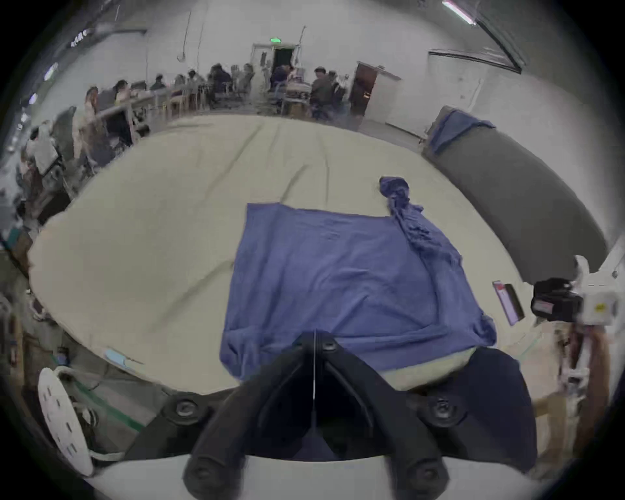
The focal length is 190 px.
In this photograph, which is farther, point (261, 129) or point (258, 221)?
point (261, 129)

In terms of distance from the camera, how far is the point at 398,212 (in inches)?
19.49

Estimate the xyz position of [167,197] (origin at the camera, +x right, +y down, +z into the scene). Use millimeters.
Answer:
(-385, -141, 382)

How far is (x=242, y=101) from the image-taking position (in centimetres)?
363.6

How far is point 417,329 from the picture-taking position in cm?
29.0

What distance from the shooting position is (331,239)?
0.389 meters

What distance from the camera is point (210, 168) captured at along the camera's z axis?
492mm

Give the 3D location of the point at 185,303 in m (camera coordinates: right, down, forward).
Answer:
(-0.204, 0.085, 0.244)

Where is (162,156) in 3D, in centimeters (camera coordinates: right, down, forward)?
(-60.1, -37.9, 51.9)

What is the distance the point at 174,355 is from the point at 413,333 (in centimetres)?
38.9

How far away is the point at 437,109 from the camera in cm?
494.2

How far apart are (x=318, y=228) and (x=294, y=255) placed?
97mm

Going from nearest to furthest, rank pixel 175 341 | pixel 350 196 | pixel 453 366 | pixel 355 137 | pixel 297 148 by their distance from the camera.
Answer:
pixel 175 341 < pixel 453 366 < pixel 350 196 < pixel 297 148 < pixel 355 137

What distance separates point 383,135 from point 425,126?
12.347ft

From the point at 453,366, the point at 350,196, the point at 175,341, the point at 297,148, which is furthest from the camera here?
the point at 297,148

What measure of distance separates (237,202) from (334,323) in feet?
1.126

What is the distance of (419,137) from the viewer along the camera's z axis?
6004mm

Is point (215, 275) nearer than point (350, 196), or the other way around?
point (215, 275)

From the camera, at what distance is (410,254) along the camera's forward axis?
410 millimetres

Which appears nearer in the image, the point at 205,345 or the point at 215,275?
the point at 205,345

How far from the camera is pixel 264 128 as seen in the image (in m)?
0.831

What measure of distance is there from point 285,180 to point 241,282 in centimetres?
34.3

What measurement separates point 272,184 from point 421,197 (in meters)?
0.578
